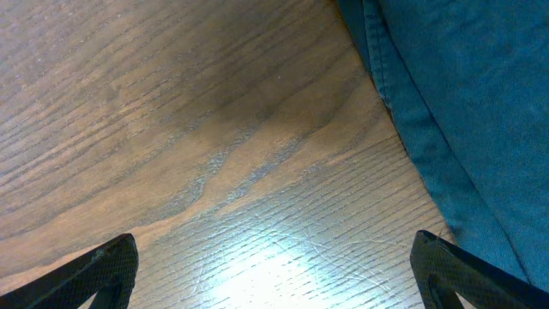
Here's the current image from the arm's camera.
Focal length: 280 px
How far is it from the surface at (179, 230) over to the surface at (363, 208)?
A: 4.2 cm
B: 2.5 cm
C: 7.0 cm
D: 11.7 cm
Answer: D
How far is it from the surface at (179, 39) over to the surface at (356, 245)?
A: 16.7 cm
B: 28.2 cm
Answer: A
How far is it from the surface at (185, 288) over to the surface at (291, 143)?
A: 11.7 cm
B: 24.2 cm
C: 49.9 cm
D: 102.7 cm
Answer: A
Camera distance of the surface at (185, 288)?
A: 37.7 cm
B: 18.2 cm
Answer: B
